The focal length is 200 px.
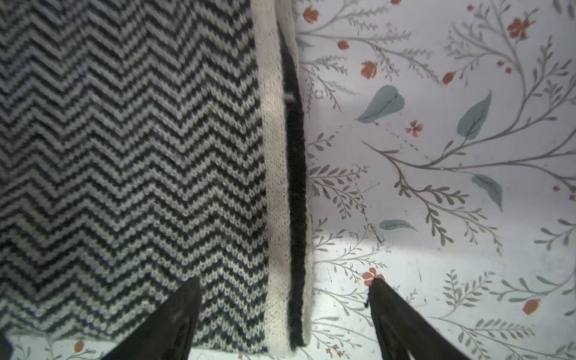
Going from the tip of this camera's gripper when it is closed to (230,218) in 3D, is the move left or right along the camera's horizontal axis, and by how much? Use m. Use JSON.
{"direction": "left", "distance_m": 0.037}

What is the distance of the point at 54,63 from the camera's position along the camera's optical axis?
0.435 ft

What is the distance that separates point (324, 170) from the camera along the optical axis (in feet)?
0.481

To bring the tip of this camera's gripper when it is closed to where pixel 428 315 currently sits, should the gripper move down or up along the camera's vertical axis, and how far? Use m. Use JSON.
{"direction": "down", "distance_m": 0.040}

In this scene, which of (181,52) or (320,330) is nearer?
(181,52)

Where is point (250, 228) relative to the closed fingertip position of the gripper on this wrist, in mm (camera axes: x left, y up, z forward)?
(24, 19, 37)

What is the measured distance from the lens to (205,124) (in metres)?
0.127

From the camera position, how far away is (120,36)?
0.423ft

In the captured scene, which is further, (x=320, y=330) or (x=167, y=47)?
(x=320, y=330)

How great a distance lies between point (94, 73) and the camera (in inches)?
5.16

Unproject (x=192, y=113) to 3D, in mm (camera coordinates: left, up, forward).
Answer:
(59, 38, 127)

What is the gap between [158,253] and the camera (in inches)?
5.27

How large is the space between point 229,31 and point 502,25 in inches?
7.05

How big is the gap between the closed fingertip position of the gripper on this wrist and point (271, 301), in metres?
0.045

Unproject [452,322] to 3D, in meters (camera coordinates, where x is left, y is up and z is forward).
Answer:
(-0.116, -0.094, 0.140)

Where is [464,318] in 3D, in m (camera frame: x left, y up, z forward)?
(-0.123, -0.091, 0.139)

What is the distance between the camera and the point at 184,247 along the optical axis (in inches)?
5.25

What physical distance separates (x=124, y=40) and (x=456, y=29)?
0.220 m

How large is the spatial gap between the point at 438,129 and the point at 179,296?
175mm

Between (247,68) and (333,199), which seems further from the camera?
(333,199)

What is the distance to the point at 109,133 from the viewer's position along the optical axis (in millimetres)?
132

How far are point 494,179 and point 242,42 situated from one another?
185 millimetres

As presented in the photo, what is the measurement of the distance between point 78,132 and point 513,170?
0.954 feet

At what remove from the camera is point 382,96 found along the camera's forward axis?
0.142m

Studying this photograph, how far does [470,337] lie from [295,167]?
0.534 feet
